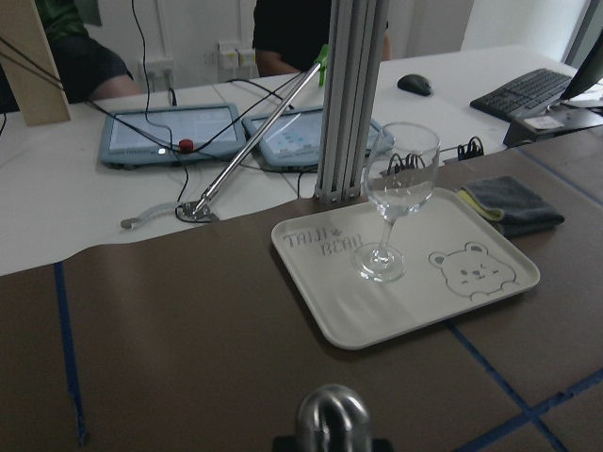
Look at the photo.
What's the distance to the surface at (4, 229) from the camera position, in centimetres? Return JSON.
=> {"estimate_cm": 73.7}
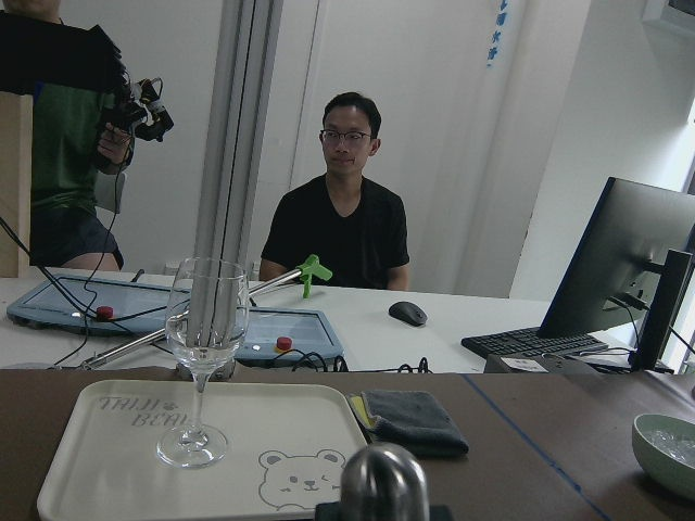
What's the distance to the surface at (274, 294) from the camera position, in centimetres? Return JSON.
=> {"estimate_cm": 133.4}
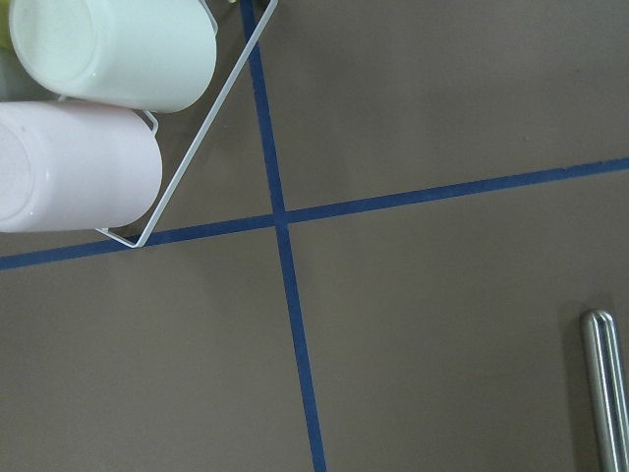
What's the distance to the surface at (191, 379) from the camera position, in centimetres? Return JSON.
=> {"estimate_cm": 36.1}
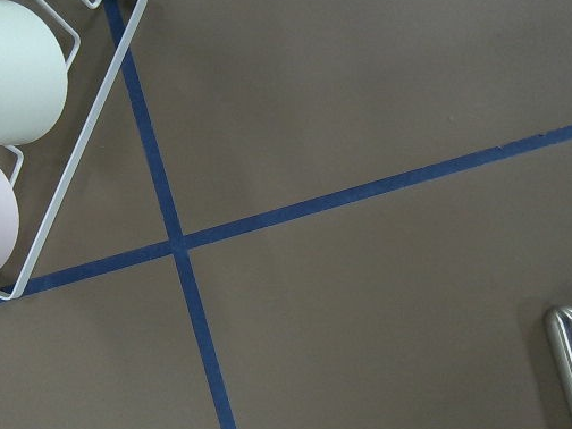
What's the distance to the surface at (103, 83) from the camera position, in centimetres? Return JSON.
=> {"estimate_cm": 35.3}
